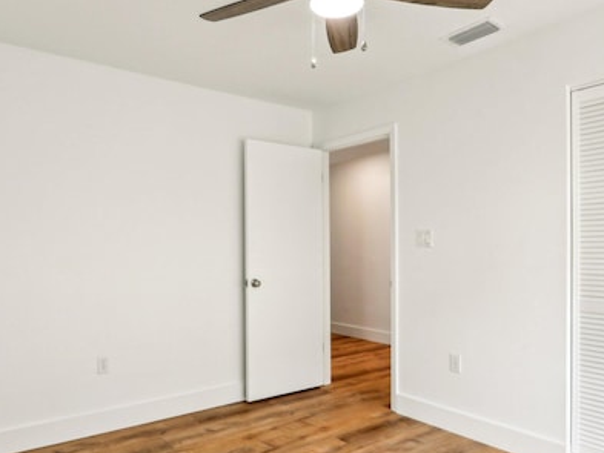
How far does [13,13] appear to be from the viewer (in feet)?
8.10

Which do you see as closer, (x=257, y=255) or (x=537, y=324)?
(x=537, y=324)

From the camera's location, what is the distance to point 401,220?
3.58 metres

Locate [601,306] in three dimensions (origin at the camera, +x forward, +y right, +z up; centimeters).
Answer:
(261, 158, -43)

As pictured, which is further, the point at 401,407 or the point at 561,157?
the point at 401,407

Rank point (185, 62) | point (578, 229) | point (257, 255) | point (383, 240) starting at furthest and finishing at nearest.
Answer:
point (383, 240)
point (257, 255)
point (185, 62)
point (578, 229)

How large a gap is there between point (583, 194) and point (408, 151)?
1.21 meters

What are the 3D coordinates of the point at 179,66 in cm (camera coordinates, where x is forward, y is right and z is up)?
(326, -84, 107)

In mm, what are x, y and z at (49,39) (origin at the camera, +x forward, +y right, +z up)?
(2782, -1474, 1089)

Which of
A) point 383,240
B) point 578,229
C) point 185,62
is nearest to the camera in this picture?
point 578,229

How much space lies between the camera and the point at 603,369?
2.59m

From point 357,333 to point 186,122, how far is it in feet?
12.5

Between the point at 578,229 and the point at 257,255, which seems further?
the point at 257,255

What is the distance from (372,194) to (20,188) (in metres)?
4.25

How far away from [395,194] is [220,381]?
197 cm

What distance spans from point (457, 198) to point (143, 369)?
2.44 meters

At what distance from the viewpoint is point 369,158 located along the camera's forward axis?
6.27 meters

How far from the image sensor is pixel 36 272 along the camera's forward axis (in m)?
2.88

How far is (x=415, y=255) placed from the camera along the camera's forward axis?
3.47 meters

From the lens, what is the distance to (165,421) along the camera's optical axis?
3280 millimetres

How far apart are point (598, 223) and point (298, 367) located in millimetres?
2432

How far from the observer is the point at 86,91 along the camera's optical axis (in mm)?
3130

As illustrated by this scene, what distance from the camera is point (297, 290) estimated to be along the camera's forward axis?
4053 millimetres
